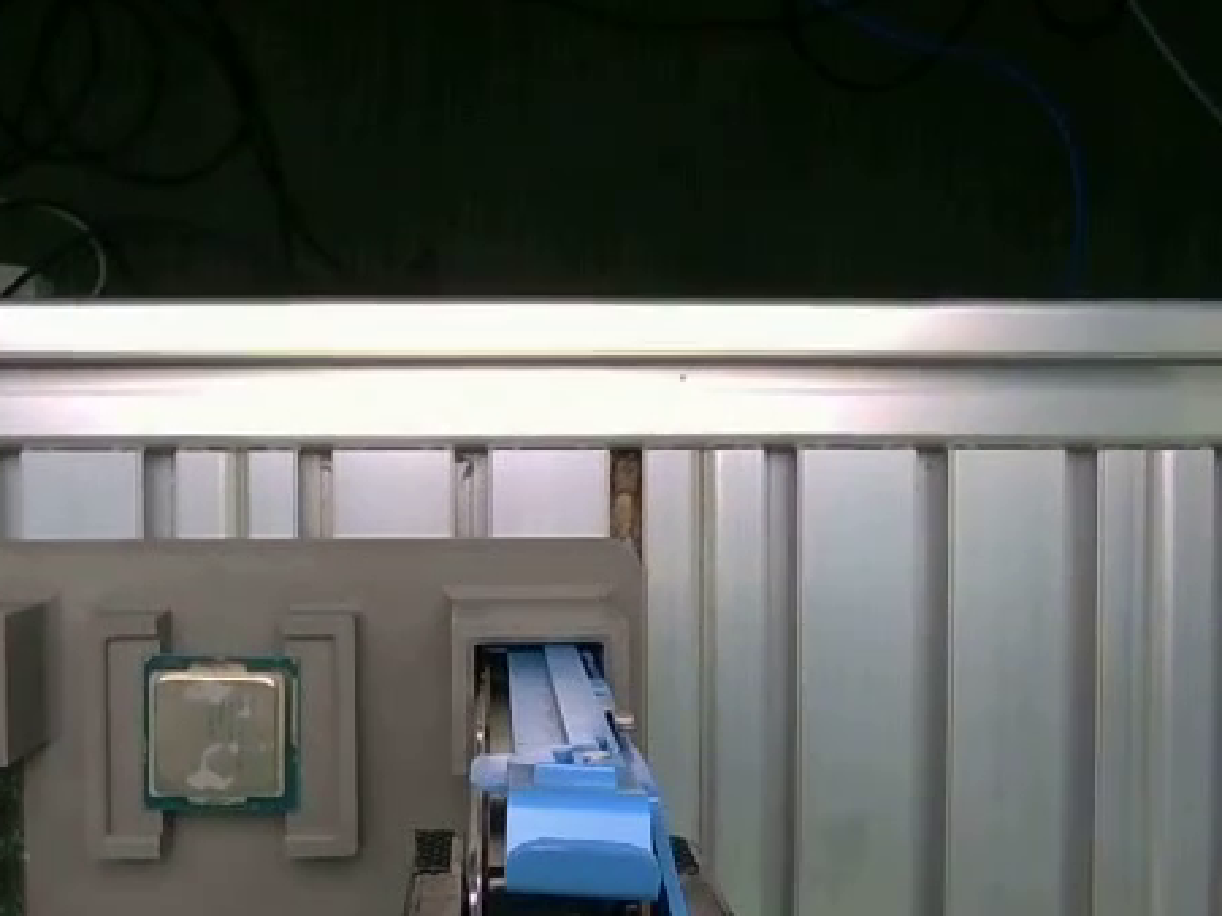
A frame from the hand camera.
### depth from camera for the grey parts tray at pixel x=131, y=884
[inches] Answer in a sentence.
From where the picture was taken, the grey parts tray at pixel x=131, y=884 is about 10.5 in away.

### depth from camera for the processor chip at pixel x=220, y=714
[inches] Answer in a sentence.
From where the picture was taken, the processor chip at pixel x=220, y=714 is about 10.0 in away.

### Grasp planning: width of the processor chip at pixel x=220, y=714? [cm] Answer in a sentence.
A grasp on the processor chip at pixel x=220, y=714 requires a jaw opening of about 3.5 cm.

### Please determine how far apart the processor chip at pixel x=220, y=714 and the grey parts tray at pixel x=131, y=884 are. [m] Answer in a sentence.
The direct distance between the processor chip at pixel x=220, y=714 and the grey parts tray at pixel x=131, y=884 works out to 0.054 m.

